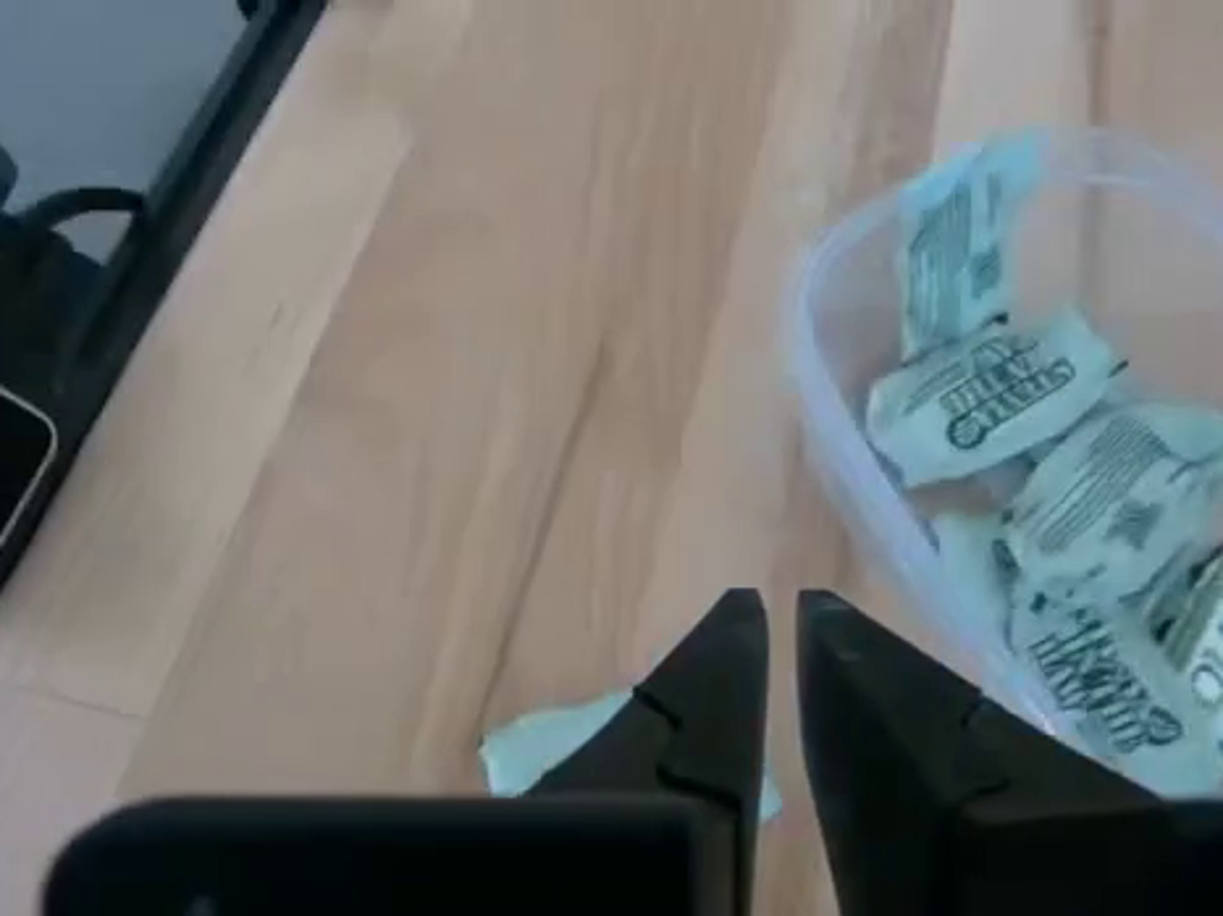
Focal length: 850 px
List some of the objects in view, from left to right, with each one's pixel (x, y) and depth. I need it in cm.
light green packet: [953, 263], 18.3 cm
light green packet: [982, 400], 19.4 cm

